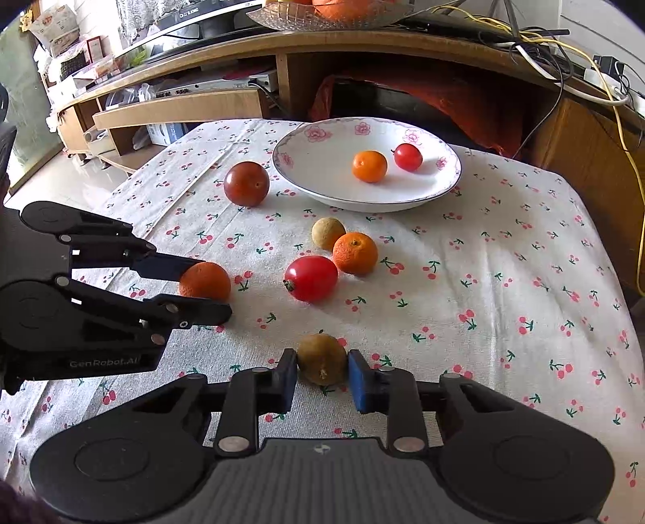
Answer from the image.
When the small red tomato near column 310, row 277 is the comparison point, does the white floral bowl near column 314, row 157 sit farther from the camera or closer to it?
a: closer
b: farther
b
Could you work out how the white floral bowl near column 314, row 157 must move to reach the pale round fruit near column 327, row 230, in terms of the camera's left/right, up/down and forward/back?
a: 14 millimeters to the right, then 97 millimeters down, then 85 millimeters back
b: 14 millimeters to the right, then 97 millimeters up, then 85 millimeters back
a
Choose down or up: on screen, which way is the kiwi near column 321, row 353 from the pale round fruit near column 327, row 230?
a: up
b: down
b
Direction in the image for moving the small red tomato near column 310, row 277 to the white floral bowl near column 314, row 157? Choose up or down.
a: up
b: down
a
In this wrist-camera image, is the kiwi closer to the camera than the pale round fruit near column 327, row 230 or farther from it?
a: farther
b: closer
b
